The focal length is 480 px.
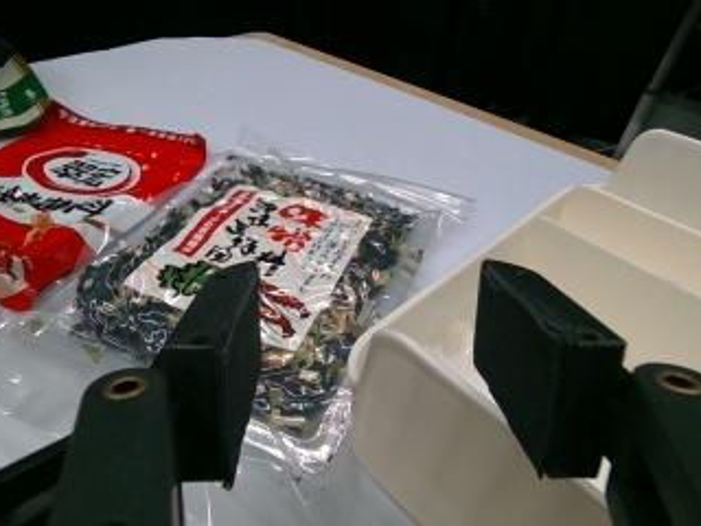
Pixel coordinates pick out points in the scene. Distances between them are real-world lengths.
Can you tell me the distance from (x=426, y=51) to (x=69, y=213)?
1545 mm

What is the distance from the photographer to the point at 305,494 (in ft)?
0.582

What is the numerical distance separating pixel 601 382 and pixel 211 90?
0.498 meters

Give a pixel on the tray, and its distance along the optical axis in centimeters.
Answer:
[695, 253], 24.4 centimeters

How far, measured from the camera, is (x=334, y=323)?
0.240 meters

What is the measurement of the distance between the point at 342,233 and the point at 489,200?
13.8 centimetres

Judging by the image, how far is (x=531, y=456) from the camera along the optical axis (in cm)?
7.9

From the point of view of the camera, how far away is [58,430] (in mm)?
192

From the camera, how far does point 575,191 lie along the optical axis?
0.279 metres

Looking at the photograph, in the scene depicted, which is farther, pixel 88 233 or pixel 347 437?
pixel 88 233

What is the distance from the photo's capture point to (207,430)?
0.071 meters

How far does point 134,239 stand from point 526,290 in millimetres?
244

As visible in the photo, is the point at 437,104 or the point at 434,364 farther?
the point at 437,104

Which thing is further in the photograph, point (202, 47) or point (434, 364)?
point (202, 47)

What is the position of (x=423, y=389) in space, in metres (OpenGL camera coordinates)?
(0.020, -0.035, -0.133)

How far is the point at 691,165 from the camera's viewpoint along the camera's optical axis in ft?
0.859

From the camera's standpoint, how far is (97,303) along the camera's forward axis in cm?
23.2

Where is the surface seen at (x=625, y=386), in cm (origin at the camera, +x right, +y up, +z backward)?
(4.0, -1.8, -7.1)
